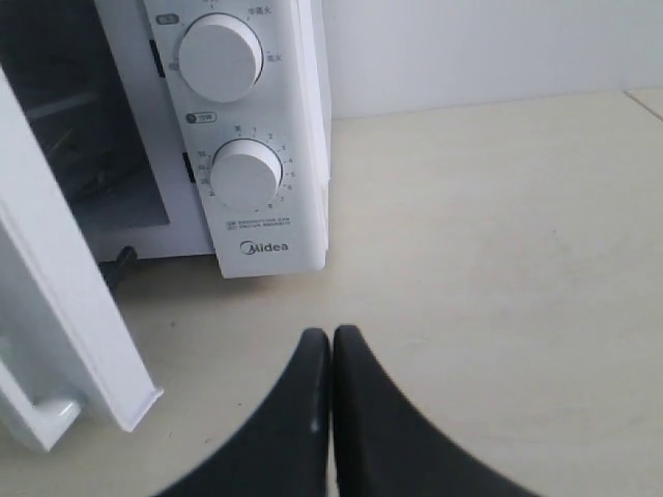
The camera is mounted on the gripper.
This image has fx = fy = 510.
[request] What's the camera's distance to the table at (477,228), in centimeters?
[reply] About 44.0 cm from the camera.
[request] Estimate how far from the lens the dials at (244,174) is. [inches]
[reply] Around 12.6 in.
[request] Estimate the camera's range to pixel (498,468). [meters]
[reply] It's roughly 0.268 m from the lens.
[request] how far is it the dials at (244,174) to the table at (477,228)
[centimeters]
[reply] approx 21.9 cm
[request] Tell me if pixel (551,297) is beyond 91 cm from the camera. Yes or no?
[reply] no
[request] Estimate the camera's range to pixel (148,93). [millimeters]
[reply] It's about 332 mm away.
